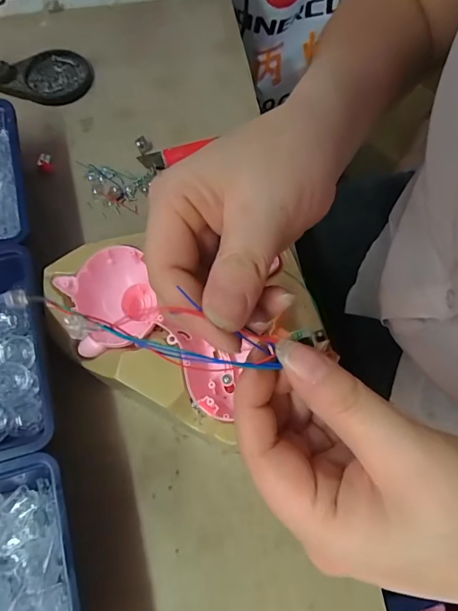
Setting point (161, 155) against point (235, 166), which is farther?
point (161, 155)

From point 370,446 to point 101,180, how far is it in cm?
33.3

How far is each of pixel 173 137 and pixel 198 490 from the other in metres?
0.336

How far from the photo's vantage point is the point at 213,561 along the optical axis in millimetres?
260

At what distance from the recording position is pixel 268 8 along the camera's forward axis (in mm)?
646

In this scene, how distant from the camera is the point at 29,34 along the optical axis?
462 millimetres

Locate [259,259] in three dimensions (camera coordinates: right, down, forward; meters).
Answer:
(0.011, -0.017, 0.140)

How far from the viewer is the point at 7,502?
0.802 feet

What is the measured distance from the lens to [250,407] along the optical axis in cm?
13.8

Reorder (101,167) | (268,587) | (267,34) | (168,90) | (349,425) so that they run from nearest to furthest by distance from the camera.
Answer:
(349,425) < (268,587) < (101,167) < (168,90) < (267,34)

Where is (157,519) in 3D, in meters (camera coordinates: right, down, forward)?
(-0.049, 0.148, 0.269)

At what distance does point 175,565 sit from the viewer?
10.20 inches

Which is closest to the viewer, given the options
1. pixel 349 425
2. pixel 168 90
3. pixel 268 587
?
pixel 349 425

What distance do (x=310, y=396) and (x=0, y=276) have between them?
0.252m

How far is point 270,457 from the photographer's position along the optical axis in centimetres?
13.1

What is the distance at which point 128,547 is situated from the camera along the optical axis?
0.265 meters

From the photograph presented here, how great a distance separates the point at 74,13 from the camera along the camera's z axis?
45.1cm

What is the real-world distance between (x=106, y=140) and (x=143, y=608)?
1.278 ft

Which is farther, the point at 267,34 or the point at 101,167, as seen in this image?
the point at 267,34

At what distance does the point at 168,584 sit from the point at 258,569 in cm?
6.0

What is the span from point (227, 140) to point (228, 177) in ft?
0.059

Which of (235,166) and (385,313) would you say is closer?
(235,166)

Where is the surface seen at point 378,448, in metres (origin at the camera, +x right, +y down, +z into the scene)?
(0.048, 0.046, 0.125)
